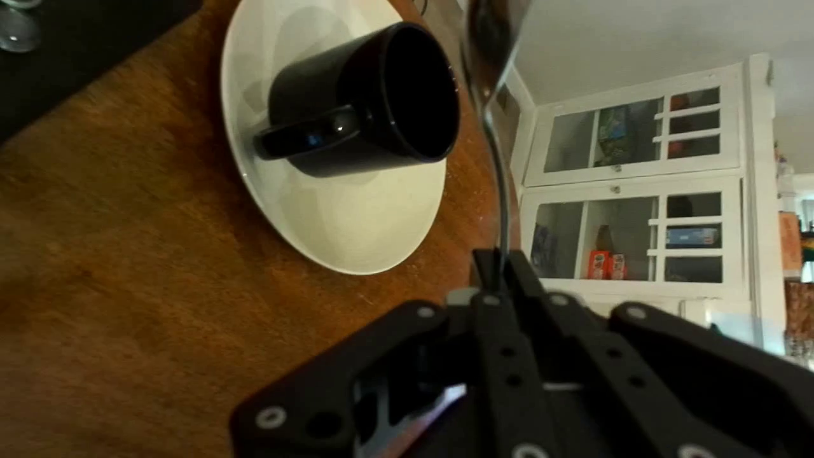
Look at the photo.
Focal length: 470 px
I'm about to grab the black mug. How wide is it (mm)? Just the number.
76

Along the viewing direction, how far away is the black curved tray (mm)? Just the number.
205

real length of the black mug (mm)? Just the number.
123

How far do you reckon the black curved tray at (x=75, y=56) is from the white plate at (x=356, y=229) (mm)? Just the number.
198

